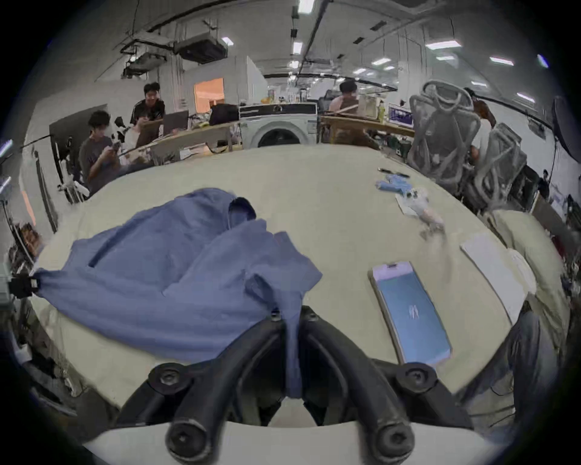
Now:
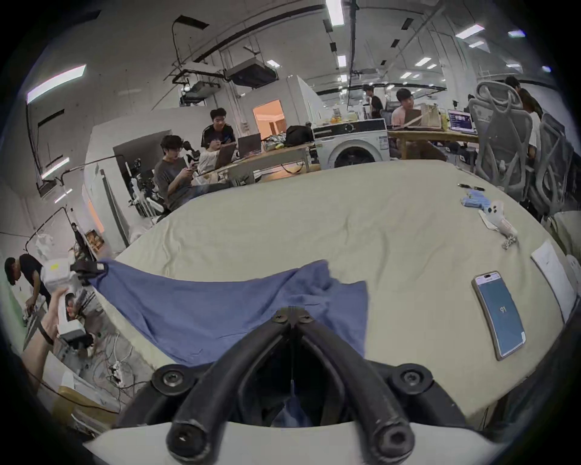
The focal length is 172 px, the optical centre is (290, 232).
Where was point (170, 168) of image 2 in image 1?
[95, 148]
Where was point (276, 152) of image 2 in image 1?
[198, 130]
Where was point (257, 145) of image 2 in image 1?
[183, 123]
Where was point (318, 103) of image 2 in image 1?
[263, 85]
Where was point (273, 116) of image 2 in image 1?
[214, 94]
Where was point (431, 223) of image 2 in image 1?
[330, 204]
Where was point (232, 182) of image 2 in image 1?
[154, 161]
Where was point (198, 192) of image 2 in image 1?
[120, 173]
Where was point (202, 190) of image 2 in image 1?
[123, 170]
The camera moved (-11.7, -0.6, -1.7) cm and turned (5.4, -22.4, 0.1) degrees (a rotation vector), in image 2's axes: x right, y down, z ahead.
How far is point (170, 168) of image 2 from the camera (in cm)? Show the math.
In image 1: (95, 148)
Lens distortion: too large to triangulate
Depth ≈ 143.4 cm
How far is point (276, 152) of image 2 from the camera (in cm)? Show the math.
In image 1: (198, 130)
Lens distortion: too large to triangulate
Depth ≈ 118.5 cm
